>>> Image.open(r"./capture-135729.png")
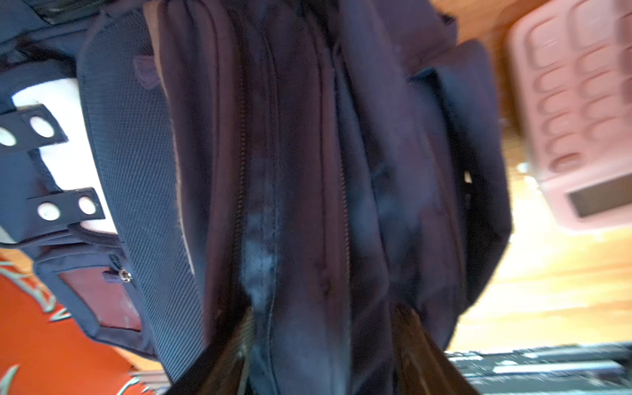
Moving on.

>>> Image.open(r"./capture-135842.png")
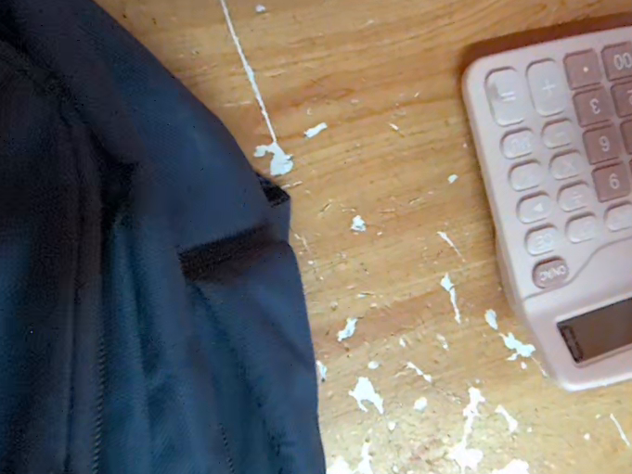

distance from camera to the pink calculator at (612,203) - 0.291 meters
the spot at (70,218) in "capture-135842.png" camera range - 0.168 meters
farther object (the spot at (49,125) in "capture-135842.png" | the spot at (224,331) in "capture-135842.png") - The spot at (224,331) in "capture-135842.png"
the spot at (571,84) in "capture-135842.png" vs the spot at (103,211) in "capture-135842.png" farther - The spot at (571,84) in "capture-135842.png"
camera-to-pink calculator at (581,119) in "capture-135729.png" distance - 0.143 meters
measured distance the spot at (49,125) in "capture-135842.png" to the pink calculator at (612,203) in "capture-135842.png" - 0.243 meters
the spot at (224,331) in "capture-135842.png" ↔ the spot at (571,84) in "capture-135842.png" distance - 0.197 meters
